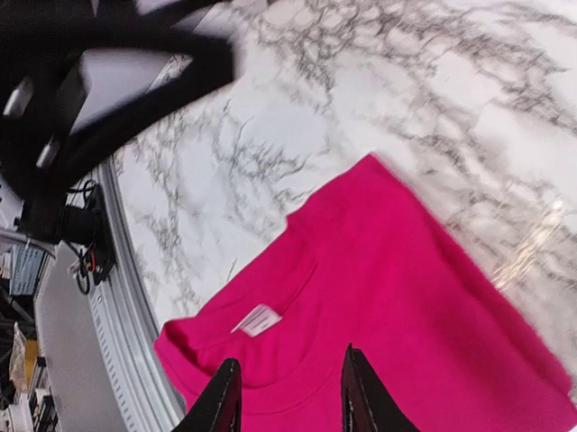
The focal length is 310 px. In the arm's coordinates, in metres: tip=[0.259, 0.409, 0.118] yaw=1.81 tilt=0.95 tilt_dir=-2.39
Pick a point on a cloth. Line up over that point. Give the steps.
Cloth: pixel (363, 270)
Going straight down, the gripper lands at: (382, 341)
Error right in the image ≈ -0.008 m
Error up in the image ≈ 0.047 m
Image right, in the arm's axes = (cos(yaw), sin(yaw)) = (cos(1.81), sin(1.81)) = (-0.237, 0.972)
Image up, in the arm's axes = (-sin(yaw), cos(yaw)) = (-0.972, -0.237)
Move = error right × image right + error up × image up = -0.008 × (-0.237, 0.972) + 0.047 × (-0.972, -0.237) = (-0.044, -0.019) m
Goal = tip + move = (0.259, 0.409) + (-0.044, -0.019) = (0.215, 0.390) m
Distance to move = √((-0.044)² + (-0.019)²) = 0.048 m
Lined up to begin with (within 0.02 m)? 0.048 ≥ 0.02, so no
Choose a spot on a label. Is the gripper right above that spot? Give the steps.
Label: pixel (263, 317)
Going straight down, the gripper lands at: (382, 341)
Error right in the image ≈ -0.088 m
Error up in the image ≈ 0.019 m
Image right, in the arm's axes = (cos(yaw), sin(yaw)) = (cos(1.81), sin(1.81)) = (-0.237, 0.972)
Image up, in the arm's axes = (-sin(yaw), cos(yaw)) = (-0.972, -0.237)
Move = error right × image right + error up × image up = -0.088 × (-0.237, 0.972) + 0.019 × (-0.972, -0.237) = (0.002, -0.090) m
Goal = tip + move = (0.259, 0.409) + (0.002, -0.090) = (0.261, 0.319) m
Distance to move = √(0.002² + (-0.090)²) = 0.090 m
Lined up (within 0.02 m)? 0.090 ≥ 0.02, so no
